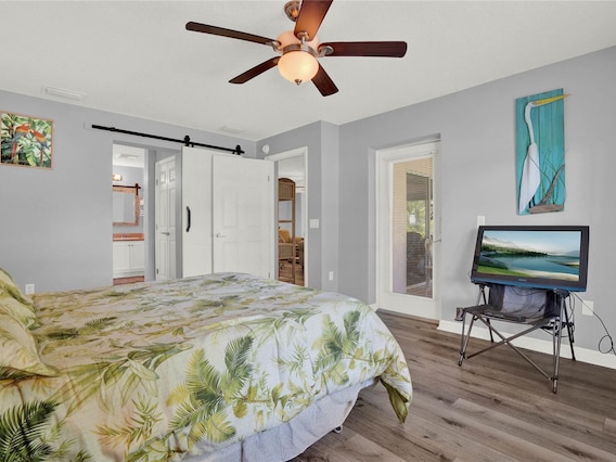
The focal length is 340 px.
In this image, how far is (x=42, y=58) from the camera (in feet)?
9.44

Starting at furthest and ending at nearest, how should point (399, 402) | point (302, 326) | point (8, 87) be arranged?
point (8, 87) → point (399, 402) → point (302, 326)

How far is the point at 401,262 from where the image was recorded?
4.29 metres

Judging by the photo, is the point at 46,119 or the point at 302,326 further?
the point at 46,119

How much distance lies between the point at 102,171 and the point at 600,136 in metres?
4.94

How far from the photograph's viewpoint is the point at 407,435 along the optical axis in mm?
1760

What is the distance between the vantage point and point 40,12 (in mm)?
2286

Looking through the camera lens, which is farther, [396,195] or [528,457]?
[396,195]

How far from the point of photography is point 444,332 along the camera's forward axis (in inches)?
137

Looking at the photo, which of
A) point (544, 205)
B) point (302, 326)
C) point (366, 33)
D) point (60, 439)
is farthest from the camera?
point (544, 205)

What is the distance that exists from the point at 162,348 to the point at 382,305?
358cm

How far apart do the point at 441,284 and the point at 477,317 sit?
1046 millimetres

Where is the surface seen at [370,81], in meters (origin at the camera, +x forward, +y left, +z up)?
(3.26, -0.60, 1.43)

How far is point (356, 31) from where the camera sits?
2.42 m

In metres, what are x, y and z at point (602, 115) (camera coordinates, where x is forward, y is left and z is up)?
(2.61, -2.30, 0.90)

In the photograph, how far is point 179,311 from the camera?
171cm

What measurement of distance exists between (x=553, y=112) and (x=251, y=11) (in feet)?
8.37

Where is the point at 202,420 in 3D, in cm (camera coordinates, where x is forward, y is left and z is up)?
(121, 37, -66)

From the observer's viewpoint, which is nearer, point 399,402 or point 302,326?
point 302,326

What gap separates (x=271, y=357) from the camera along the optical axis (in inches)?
56.4

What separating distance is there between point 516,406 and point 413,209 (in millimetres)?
2492

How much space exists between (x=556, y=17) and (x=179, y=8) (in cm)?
248

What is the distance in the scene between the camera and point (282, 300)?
6.22 feet
